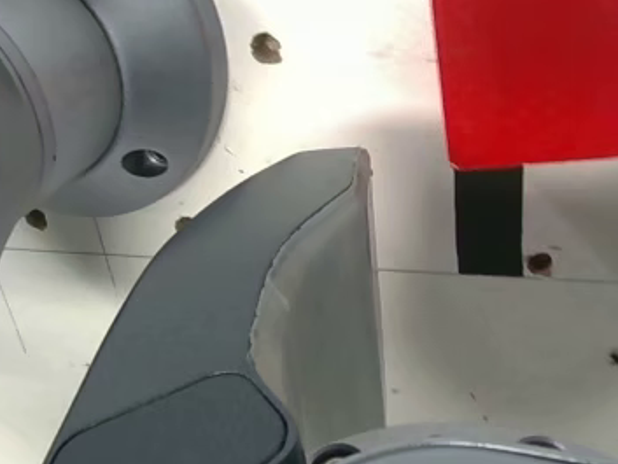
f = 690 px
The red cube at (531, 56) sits 137 mm from the camera.
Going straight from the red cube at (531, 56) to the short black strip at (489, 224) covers 75 mm.
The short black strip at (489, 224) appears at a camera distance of 203 mm.
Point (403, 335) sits 232 mm from the camera.
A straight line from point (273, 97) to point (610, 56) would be 99 mm long.
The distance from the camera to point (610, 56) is 133 mm.
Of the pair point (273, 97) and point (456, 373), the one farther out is point (456, 373).
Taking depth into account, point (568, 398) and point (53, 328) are 196 mm apart.
